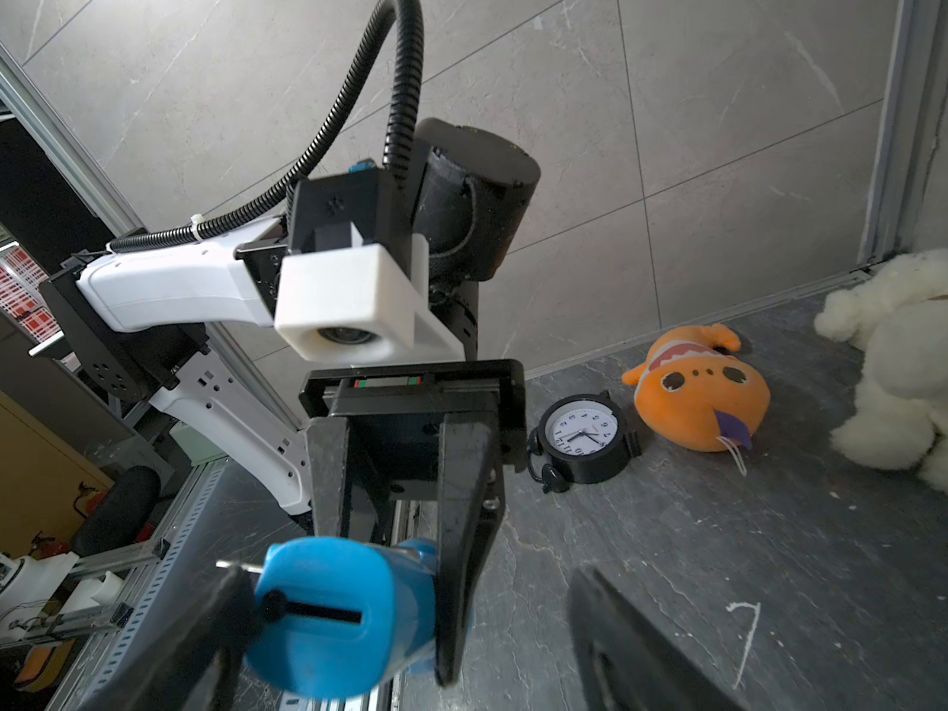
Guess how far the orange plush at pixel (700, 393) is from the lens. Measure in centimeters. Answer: 40.2 cm
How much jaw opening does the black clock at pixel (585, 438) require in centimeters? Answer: 10.0 cm
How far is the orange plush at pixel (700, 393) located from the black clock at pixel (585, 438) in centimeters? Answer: 13.1 cm
